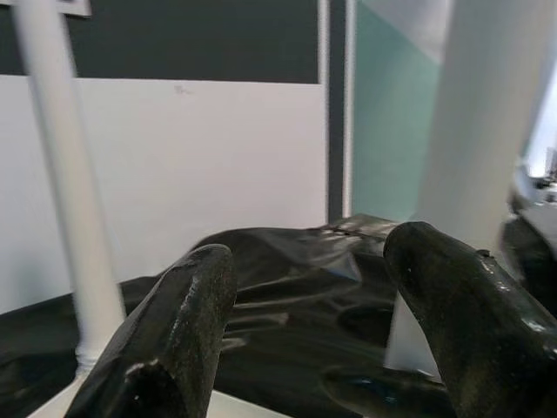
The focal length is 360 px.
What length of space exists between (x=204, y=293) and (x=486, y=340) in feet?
0.176

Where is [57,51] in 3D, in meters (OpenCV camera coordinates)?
(-0.187, -0.136, 0.289)

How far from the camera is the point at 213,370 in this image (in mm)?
81

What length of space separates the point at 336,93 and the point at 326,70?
58 millimetres

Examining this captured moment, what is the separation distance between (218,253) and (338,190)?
81.9 cm

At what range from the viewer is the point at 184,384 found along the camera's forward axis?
6.3cm

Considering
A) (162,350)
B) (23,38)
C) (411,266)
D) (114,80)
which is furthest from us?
(114,80)

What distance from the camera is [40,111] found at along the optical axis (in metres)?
0.299

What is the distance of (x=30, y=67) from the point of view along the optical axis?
0.947 feet

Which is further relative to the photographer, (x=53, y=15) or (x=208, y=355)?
(x=53, y=15)

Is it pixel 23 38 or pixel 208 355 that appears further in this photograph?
pixel 23 38

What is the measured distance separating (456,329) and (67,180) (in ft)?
1.099

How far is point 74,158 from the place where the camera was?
0.311m

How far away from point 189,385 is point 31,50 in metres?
0.332

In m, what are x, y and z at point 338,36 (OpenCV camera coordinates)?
(0.129, -0.413, 0.805)

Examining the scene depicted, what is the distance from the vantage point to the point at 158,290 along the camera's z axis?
0.072 m

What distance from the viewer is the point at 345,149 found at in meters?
0.878

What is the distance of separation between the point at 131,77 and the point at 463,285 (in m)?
0.562

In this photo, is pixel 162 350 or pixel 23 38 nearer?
pixel 162 350

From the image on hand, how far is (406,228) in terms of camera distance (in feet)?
0.322

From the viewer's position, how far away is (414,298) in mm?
89

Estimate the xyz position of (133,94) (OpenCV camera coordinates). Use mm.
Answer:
(-223, -181, 523)

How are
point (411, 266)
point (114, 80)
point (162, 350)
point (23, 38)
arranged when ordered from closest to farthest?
1. point (162, 350)
2. point (411, 266)
3. point (23, 38)
4. point (114, 80)
